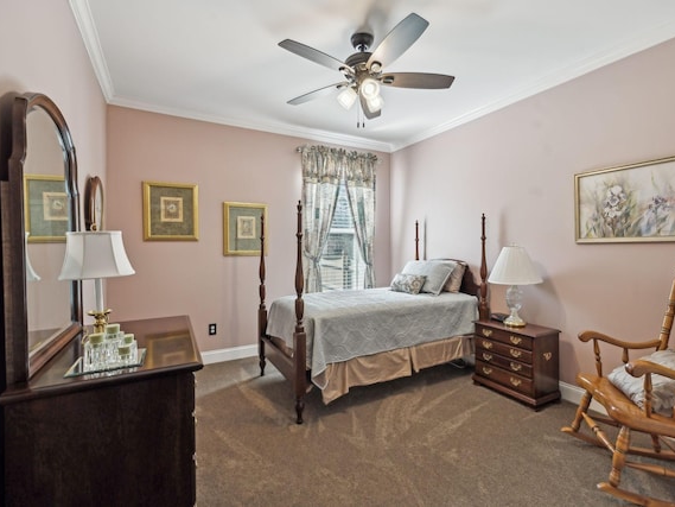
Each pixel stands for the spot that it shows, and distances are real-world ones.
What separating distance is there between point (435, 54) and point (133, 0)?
6.61 feet

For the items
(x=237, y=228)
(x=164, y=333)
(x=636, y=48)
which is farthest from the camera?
(x=237, y=228)

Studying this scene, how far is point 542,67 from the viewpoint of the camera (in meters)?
2.77

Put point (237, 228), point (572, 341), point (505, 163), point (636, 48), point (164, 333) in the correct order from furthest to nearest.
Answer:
point (237, 228) > point (505, 163) > point (572, 341) > point (636, 48) > point (164, 333)

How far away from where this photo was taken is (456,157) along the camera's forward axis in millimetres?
3926

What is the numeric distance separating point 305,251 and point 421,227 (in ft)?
5.03

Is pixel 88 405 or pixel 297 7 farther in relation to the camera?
pixel 297 7

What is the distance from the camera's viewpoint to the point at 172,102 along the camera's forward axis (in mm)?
3523

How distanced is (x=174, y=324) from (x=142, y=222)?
75.1 inches

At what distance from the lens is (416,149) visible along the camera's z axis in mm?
4516

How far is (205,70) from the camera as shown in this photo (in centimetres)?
288

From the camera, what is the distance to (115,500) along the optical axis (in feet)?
4.16

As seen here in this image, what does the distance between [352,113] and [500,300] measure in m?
2.50

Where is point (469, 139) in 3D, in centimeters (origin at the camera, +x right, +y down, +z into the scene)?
(146, -126, 376)

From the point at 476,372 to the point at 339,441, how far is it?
5.12 feet

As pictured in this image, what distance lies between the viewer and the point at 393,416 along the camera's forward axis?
2.62m

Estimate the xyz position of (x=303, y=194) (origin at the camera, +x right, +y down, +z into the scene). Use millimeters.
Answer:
(-421, -737, 4292)

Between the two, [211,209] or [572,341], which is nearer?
[572,341]

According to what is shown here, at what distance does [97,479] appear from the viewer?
124 cm

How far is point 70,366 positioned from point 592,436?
2978mm

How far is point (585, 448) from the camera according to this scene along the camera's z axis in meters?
2.13

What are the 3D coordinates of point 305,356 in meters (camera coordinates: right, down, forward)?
(-0.24, 0.78, 2.62)
